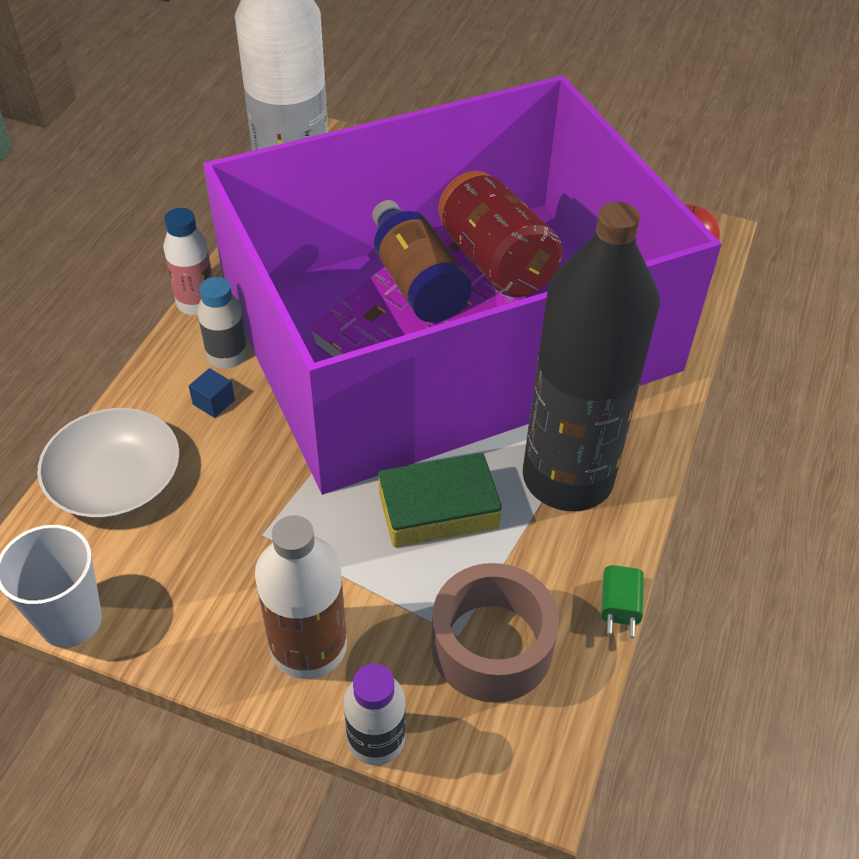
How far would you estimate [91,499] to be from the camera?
983 mm

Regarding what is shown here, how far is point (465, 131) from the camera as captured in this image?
1.138m

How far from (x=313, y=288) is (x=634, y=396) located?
1.401 ft

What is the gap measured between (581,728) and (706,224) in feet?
1.917

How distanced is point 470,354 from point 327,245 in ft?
1.017

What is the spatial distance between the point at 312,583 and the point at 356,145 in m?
0.507

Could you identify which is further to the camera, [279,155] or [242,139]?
[242,139]

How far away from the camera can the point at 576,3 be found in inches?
135.10

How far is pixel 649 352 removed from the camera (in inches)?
41.50

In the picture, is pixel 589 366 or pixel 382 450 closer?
pixel 589 366

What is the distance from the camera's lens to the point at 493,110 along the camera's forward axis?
1.133 m

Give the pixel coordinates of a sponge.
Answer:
(439, 499)

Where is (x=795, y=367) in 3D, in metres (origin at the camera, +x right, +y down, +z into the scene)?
(0.831, -0.141, 2.418)

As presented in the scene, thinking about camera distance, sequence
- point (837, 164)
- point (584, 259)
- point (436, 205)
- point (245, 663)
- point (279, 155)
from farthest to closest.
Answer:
point (837, 164), point (436, 205), point (279, 155), point (245, 663), point (584, 259)

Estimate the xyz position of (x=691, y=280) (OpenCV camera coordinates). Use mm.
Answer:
(244, -139, 996)

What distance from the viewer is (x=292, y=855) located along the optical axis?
1.708 meters

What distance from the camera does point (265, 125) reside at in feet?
3.790

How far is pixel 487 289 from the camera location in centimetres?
108.8
